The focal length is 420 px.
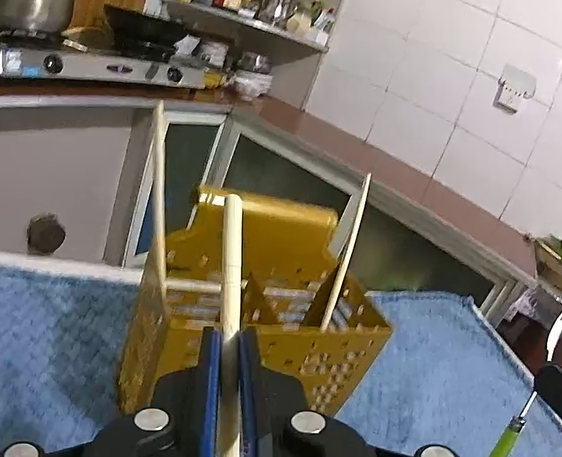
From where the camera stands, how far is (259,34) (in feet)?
5.97

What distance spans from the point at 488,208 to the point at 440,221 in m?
0.59

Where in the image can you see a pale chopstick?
(230, 254)

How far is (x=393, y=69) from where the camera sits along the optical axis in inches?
63.59

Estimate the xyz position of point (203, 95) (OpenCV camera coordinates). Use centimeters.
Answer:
(-25.4, -45.4, 135.4)

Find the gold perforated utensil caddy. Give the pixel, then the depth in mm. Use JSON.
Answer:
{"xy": [297, 349], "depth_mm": 228}

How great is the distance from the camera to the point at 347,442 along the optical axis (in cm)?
7.3

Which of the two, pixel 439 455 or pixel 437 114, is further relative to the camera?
pixel 437 114

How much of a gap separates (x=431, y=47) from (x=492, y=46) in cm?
25.7

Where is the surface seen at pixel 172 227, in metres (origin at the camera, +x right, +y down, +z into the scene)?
(-0.396, -0.006, 1.491)

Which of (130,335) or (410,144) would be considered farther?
(410,144)

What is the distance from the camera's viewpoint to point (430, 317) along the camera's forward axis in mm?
576

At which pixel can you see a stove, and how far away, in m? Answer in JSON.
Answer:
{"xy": [87, 61], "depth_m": 0.924}

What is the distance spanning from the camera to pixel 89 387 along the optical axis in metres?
0.27

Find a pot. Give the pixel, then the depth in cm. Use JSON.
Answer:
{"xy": [33, 0], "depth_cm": 79.8}

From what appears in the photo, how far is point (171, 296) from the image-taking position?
267 millimetres

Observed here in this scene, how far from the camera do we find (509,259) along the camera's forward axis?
1.02m

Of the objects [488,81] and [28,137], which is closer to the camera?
[28,137]

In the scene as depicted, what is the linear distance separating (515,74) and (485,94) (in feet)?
0.51

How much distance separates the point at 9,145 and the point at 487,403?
1.08 meters

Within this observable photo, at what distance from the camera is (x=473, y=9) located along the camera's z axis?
138.1 centimetres
